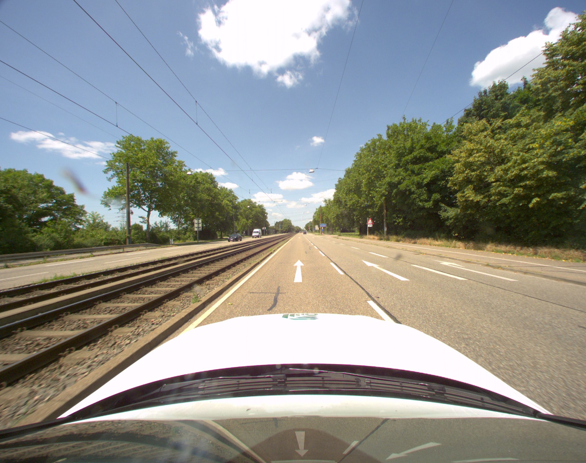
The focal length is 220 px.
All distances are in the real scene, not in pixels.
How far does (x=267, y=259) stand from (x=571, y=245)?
14.4 metres

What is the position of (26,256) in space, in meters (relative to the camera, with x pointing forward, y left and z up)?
(14.60, 18.04, -1.70)

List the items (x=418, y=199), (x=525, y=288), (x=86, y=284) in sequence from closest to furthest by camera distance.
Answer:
(x=525, y=288) → (x=86, y=284) → (x=418, y=199)

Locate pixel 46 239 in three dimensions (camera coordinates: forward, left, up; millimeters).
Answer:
(19947, 22852, -827)

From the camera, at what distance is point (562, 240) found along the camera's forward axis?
35.4 feet

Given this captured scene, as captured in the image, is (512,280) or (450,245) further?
(450,245)

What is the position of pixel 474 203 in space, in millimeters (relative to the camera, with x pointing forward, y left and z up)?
(13738, -11126, 1652)

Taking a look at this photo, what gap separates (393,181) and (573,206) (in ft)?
42.7

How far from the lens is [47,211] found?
5206 cm

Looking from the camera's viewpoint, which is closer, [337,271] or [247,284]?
[247,284]

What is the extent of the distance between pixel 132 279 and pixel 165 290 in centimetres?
179

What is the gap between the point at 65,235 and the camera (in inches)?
862

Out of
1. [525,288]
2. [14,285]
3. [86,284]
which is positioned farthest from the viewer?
[14,285]

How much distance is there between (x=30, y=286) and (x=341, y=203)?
2184 inches

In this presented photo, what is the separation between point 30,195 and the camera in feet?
146

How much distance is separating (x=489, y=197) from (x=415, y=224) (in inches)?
584

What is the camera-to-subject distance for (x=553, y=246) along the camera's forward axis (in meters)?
10.6

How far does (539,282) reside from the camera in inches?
249

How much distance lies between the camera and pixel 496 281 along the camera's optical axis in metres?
6.55

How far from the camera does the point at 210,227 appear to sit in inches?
2392

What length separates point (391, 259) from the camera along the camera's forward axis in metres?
11.7

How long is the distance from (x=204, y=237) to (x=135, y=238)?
3117cm

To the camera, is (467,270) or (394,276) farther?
(467,270)
